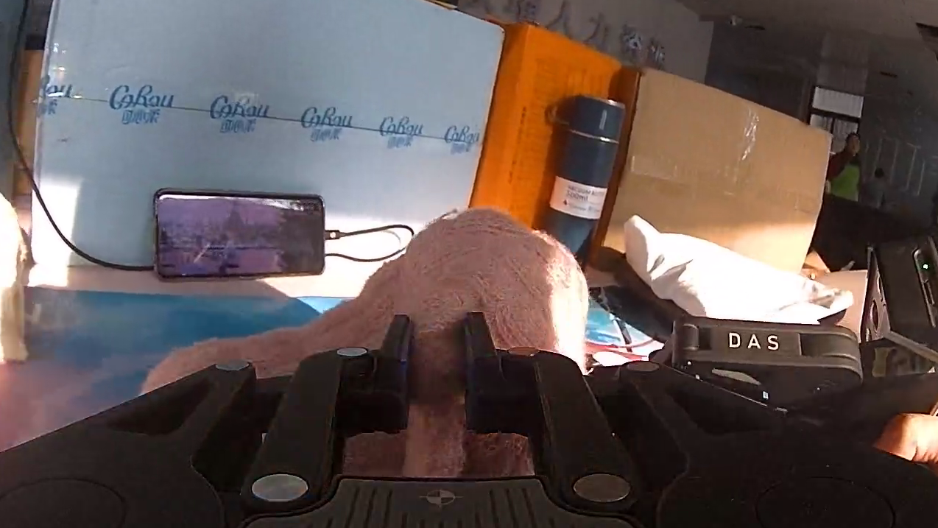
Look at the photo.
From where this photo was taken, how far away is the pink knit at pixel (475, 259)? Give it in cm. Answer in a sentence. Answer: From where the picture was taken, the pink knit at pixel (475, 259) is about 15.8 cm away.
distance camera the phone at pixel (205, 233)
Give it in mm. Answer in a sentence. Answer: The estimated depth of the phone at pixel (205, 233) from the camera is 421 mm.
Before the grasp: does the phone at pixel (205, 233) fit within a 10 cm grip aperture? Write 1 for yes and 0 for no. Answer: 1
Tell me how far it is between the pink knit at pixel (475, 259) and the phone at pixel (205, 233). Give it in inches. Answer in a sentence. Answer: A string stretched from the pink knit at pixel (475, 259) to the phone at pixel (205, 233) would measure 13.1 in.
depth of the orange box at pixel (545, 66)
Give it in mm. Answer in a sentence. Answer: The orange box at pixel (545, 66) is at a depth of 629 mm.
